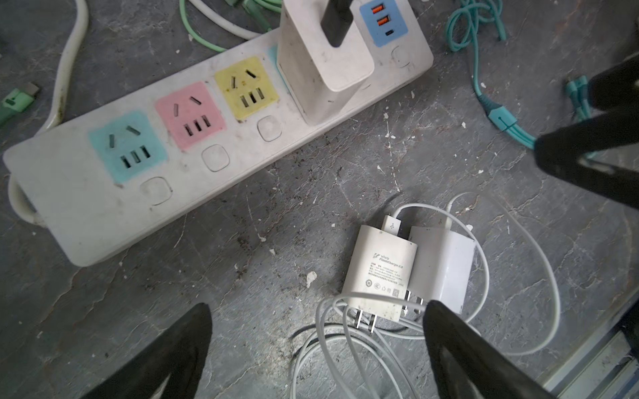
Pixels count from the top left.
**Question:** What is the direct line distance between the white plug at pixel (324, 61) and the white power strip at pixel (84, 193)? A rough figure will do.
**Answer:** 6 in.

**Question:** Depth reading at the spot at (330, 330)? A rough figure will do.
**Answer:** 8 in.

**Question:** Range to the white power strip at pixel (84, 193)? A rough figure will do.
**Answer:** 5 in.

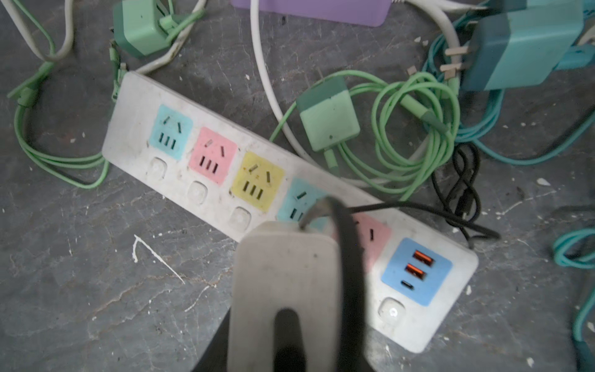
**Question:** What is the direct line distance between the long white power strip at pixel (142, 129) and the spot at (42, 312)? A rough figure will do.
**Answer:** 9 in.

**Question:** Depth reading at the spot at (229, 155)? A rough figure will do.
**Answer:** 7 in.

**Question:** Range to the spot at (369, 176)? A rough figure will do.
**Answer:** 7 in.

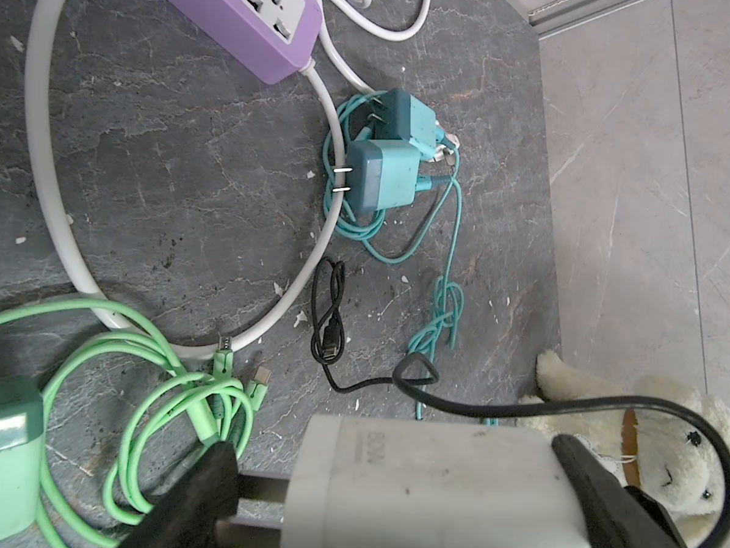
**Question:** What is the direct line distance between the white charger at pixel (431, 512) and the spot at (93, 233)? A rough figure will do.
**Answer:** 7 in.

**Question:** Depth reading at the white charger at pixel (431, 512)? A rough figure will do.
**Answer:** 3 in.

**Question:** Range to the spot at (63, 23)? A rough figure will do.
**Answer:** 7 in.

